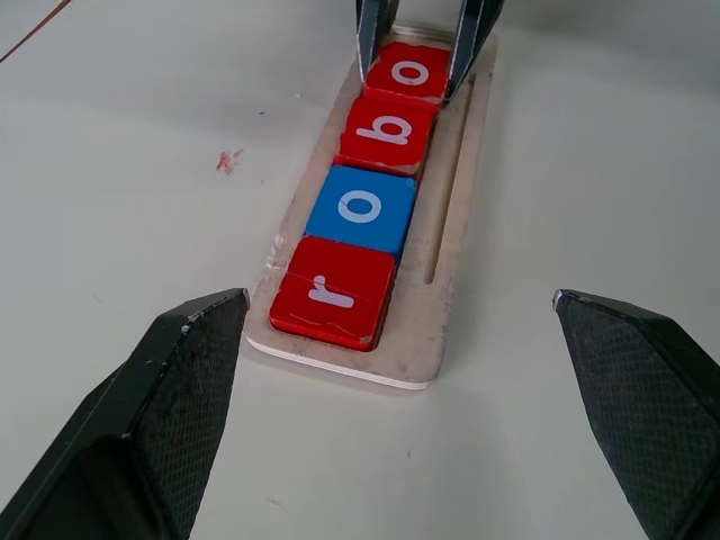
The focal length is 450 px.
1. Distance from camera to the spot at (405, 419): does it exceed 300 millimeters? Return a boolean.
False
2. For this image, determine the depth of the spot at (343, 235). (in millimeters)
Approx. 142 millimeters.
3. Report the depth value at the spot at (470, 272). (in millimeters)
Approx. 141 millimeters.
4. What distance separates the spot at (200, 335) from the camera? (in millimeters)
Approx. 74 millimeters.
